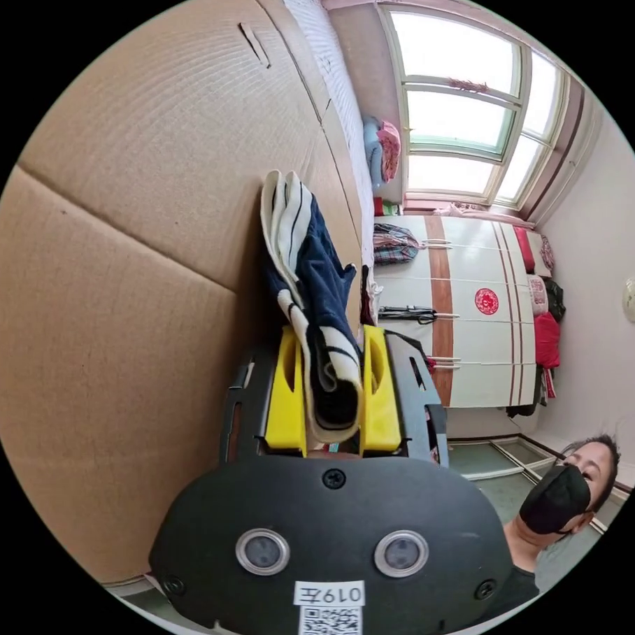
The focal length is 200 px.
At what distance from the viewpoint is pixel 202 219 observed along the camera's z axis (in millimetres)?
129

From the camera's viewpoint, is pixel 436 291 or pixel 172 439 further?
pixel 436 291

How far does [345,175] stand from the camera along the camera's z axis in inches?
23.09

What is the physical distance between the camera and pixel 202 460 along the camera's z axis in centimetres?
12.1

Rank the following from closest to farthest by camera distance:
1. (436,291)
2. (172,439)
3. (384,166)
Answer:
(172,439) < (384,166) < (436,291)

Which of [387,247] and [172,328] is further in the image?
[387,247]

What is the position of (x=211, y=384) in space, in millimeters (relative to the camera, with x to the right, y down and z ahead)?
(-88, 54, 143)

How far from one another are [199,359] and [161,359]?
0.033 meters

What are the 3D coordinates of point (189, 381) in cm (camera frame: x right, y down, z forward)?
(-9.5, 4.5, 12.3)

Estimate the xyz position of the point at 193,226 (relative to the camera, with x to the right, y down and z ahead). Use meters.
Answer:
(-0.092, -0.067, 0.122)

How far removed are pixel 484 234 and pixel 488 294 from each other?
936 millimetres

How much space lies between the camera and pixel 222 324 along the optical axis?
15.7 cm

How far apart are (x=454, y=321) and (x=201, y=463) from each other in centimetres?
253.4

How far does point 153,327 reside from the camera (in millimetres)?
98

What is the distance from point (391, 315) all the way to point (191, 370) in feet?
7.622

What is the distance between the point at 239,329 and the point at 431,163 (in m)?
3.315

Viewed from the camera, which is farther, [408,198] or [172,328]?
[408,198]

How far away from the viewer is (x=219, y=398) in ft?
0.494

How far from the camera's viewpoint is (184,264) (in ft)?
0.392

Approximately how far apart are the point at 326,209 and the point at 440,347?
217.1 centimetres

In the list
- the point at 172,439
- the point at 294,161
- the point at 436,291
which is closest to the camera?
the point at 172,439

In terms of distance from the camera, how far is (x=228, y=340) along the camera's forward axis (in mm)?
165

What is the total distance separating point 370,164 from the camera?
5.022 ft
